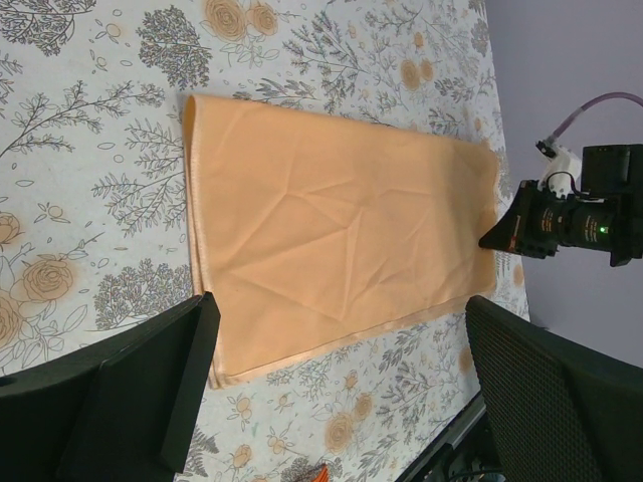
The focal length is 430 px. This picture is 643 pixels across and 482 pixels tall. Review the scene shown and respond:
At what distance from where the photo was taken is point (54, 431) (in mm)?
69

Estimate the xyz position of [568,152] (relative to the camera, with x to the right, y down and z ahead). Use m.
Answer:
(0.320, -0.116, 0.542)

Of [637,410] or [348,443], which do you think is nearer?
[637,410]

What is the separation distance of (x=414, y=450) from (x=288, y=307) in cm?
28.2

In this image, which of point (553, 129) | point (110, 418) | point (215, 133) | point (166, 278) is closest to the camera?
point (110, 418)

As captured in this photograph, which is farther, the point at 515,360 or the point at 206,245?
the point at 206,245

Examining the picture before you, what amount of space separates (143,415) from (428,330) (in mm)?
505

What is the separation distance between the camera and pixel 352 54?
0.48 m

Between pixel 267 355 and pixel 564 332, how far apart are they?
2.264ft

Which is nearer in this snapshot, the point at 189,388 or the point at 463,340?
the point at 189,388

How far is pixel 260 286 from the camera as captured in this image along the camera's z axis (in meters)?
0.39

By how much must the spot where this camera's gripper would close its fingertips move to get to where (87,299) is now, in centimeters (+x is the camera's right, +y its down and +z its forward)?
(-16.4, 1.9, 15.0)

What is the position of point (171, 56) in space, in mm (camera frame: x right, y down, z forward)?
(-116, -143, 342)

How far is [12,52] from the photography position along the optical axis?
276 millimetres

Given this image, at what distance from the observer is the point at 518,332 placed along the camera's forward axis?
4.01 inches

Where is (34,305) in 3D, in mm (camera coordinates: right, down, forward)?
(-180, 41, 279)

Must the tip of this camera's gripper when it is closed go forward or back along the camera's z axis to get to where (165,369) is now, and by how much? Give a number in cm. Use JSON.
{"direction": "back", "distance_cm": 4.0}

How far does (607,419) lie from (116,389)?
8.9cm

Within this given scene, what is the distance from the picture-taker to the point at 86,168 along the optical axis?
0.30 meters

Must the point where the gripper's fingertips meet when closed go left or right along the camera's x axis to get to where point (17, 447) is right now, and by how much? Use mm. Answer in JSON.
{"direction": "left", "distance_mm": 49}

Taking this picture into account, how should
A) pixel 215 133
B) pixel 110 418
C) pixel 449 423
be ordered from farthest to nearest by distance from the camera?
1. pixel 449 423
2. pixel 215 133
3. pixel 110 418

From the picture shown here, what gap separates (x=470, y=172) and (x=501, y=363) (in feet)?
1.86

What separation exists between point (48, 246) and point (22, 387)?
0.25 metres

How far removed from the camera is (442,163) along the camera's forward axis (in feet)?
1.94

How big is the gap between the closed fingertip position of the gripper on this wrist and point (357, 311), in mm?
330

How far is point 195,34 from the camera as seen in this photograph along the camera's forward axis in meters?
0.36

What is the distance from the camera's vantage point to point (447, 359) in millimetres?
590
